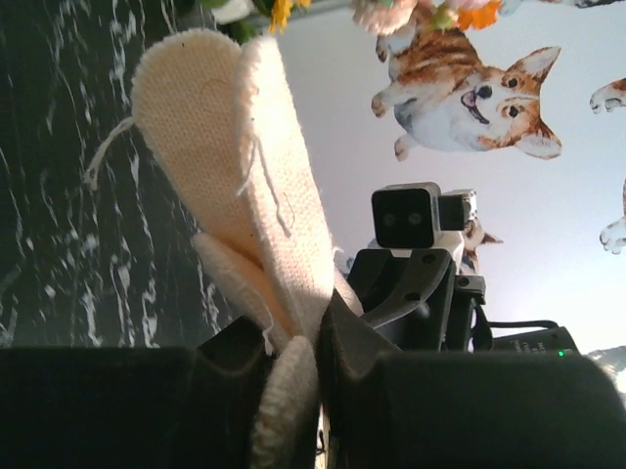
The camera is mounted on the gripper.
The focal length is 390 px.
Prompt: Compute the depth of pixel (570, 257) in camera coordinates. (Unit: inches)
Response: 27.7 in.

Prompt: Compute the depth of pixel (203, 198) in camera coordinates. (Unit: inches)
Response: 3.9 in.

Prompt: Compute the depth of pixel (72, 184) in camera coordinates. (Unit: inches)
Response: 11.9 in.

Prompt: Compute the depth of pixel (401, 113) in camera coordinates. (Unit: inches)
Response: 30.0 in.

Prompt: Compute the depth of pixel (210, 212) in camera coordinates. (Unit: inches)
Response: 3.9 in.

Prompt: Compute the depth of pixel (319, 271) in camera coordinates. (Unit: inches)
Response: 4.2 in.

